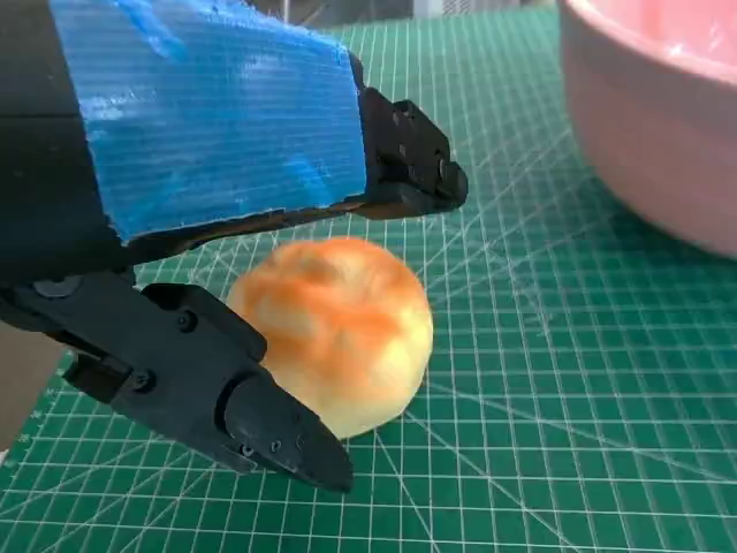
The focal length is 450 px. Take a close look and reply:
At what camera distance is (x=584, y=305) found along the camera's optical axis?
0.18 meters

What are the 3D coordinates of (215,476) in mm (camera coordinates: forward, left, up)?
(155, 52, -68)

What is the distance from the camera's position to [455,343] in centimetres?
17.7

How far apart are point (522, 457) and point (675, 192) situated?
0.10 m

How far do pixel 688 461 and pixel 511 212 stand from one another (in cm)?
12.3

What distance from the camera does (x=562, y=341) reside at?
6.76 inches

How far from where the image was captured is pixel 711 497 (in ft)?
0.43

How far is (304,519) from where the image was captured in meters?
0.14

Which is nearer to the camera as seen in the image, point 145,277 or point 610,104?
point 610,104

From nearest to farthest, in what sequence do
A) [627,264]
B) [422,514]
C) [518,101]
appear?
1. [422,514]
2. [627,264]
3. [518,101]

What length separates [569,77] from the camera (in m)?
0.17

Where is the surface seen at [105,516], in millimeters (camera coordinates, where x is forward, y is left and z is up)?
(151, 89, -80)

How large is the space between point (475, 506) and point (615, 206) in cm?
15.4

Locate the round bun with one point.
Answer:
(335, 326)

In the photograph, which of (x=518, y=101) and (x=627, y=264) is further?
(x=518, y=101)

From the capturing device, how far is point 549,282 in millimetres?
190

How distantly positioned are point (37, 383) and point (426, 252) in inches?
7.01

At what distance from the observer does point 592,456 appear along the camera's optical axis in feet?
0.47
